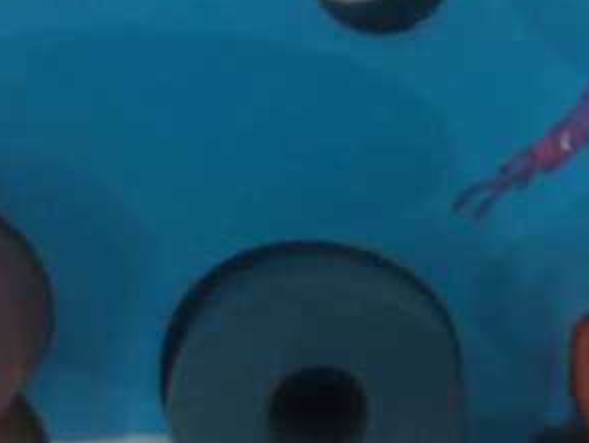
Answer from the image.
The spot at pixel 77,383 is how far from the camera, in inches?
Approximately 4.7 in.
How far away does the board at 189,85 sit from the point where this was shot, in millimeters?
Roughly 111 mm.
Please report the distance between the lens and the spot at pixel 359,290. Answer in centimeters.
Around 10.9 cm.
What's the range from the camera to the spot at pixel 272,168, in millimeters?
Roughly 113 mm.
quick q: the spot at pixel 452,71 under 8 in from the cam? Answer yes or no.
yes
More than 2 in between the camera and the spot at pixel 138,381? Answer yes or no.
yes
